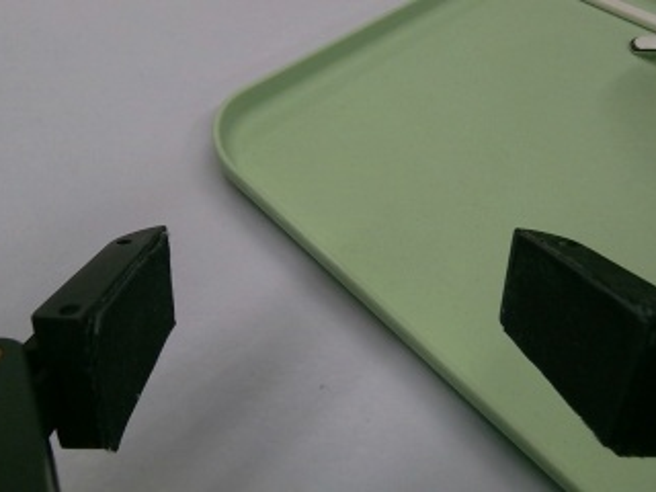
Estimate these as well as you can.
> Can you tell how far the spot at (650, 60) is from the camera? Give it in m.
roughly 0.307 meters
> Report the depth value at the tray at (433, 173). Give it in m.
roughly 0.211 meters
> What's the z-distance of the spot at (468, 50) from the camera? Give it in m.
roughly 0.269 meters
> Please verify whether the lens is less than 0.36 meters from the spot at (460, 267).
yes
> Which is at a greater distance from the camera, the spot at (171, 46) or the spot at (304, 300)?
the spot at (171, 46)
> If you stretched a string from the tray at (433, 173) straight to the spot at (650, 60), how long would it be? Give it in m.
roughly 0.208 meters
